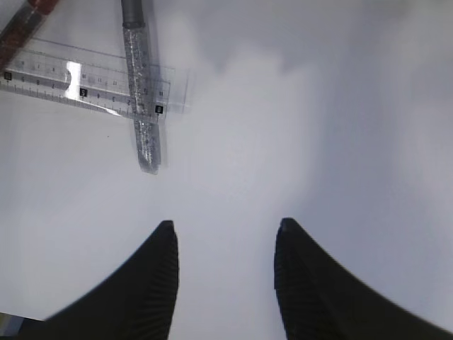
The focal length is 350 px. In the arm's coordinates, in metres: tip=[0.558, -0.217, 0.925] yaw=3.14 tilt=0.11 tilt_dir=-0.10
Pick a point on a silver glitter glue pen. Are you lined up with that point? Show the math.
Silver glitter glue pen: pixel (134, 28)
Going straight down, the gripper lands at: (241, 118)
Offset right in the image: about -0.065 m
Offset up in the image: about 0.058 m
Image right, in the arm's axes = (cos(yaw), sin(yaw)) = (cos(3.14), sin(3.14)) = (-1.000, 0.002)
Image up, in the arm's axes = (-sin(yaw), cos(yaw)) = (-0.002, -1.000)
Move = offset right * image right + offset up * image up = -0.065 * (-1.000, 0.002) + 0.058 * (-0.002, -1.000) = (0.065, -0.058) m
New position = tip + move = (0.558, -0.217) + (0.065, -0.058) = (0.623, -0.275) m
Distance to move = sqrt(0.065^2 + (-0.058)^2) = 0.087 m
Lined up (within 0.02 m)? 0.087 >= 0.02, so no
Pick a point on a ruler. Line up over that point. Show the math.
Ruler: pixel (61, 74)
Going straight down, the gripper lands at: (241, 118)
Offset right in the image: about -0.121 m
Offset up in the image: about 0.028 m
Image right, in the arm's axes = (cos(yaw), sin(yaw)) = (cos(3.14), sin(3.14)) = (-1.000, 0.002)
Image up, in the arm's axes = (-sin(yaw), cos(yaw)) = (-0.002, -1.000)
Move = offset right * image right + offset up * image up = -0.121 * (-1.000, 0.002) + 0.028 * (-0.002, -1.000) = (0.121, -0.028) m
New position = tip + move = (0.558, -0.217) + (0.121, -0.028) = (0.679, -0.245) m
Distance to move = sqrt(0.121^2 + (-0.028)^2) = 0.124 m
Lined up before the move (within 0.02 m)? 0.124 >= 0.02, so no
